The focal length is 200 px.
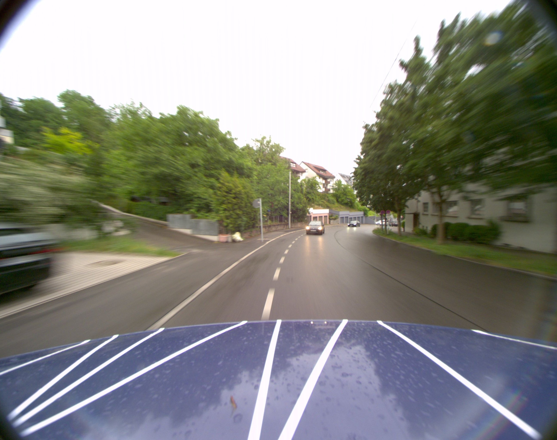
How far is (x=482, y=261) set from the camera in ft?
26.3

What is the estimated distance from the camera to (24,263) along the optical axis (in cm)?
350

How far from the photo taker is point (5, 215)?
665 cm

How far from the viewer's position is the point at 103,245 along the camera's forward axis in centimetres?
849

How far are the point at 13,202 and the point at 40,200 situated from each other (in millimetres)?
680

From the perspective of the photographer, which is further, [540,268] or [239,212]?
[239,212]

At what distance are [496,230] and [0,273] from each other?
19.5 metres

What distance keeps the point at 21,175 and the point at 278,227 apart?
2048 cm

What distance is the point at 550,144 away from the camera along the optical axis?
19.7ft

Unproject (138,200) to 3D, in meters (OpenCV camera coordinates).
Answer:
(-13.31, -2.04, 18.40)

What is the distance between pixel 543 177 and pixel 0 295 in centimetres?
1335

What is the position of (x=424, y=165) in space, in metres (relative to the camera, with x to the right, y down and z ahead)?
(6.63, -2.58, 8.95)

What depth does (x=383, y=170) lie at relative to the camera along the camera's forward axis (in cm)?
1203

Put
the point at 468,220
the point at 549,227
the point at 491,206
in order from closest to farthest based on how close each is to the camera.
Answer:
the point at 549,227
the point at 491,206
the point at 468,220

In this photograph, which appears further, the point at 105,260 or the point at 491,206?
the point at 491,206

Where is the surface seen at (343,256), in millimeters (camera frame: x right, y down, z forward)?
(2842, 1543, 8724)

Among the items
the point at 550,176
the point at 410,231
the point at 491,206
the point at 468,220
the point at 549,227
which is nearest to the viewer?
the point at 550,176

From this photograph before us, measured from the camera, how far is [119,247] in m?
7.78

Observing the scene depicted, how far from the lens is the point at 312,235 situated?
66.4 feet

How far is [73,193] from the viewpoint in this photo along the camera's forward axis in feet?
25.8

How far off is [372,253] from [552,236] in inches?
305

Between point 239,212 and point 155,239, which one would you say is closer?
point 155,239

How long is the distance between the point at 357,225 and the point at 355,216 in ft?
76.0
